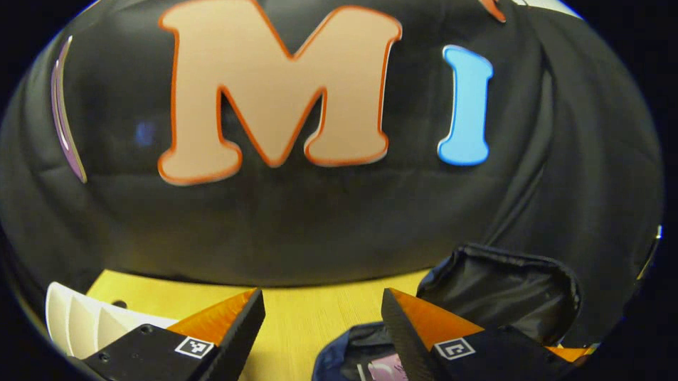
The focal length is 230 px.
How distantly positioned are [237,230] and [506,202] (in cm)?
73.7

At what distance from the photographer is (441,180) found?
452 mm

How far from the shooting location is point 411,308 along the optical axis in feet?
0.359

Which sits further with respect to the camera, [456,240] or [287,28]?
[456,240]

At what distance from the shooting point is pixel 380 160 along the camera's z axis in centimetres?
38.0

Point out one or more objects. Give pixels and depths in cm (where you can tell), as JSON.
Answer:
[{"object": "yellow tabletop", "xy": [299, 321], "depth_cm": 39.5}, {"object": "white bookshelf", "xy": [85, 325]}]

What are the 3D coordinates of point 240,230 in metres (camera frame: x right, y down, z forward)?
(-0.172, 0.080, 0.368)

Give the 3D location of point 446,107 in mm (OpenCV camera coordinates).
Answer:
(209, -182, 380)

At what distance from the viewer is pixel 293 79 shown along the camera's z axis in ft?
0.862

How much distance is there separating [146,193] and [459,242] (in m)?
0.738

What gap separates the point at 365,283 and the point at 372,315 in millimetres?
111

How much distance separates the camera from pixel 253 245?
0.394 meters

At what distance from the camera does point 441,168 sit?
1.436 ft

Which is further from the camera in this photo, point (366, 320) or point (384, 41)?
point (366, 320)

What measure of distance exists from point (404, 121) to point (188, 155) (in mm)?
339

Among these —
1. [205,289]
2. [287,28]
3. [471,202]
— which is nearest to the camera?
[287,28]

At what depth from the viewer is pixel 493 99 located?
413 mm

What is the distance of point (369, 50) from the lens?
28.3cm
